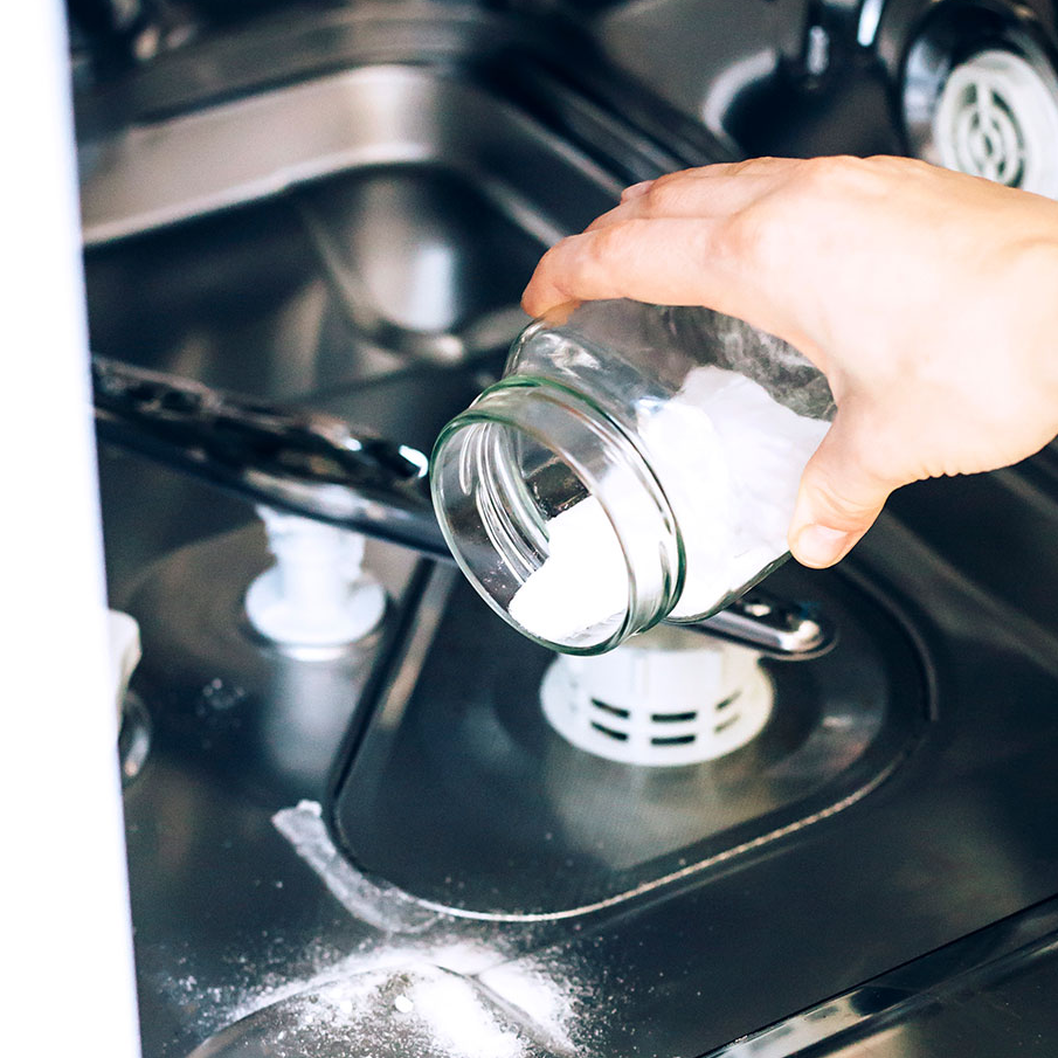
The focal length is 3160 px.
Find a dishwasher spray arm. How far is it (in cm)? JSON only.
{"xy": [344, 482], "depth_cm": 97.4}
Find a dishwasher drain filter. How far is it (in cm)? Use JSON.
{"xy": [659, 699], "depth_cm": 100.7}
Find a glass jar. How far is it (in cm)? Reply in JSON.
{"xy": [626, 471], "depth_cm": 79.7}
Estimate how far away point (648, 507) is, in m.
0.798
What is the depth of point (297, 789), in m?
0.995
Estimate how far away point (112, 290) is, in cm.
125.7
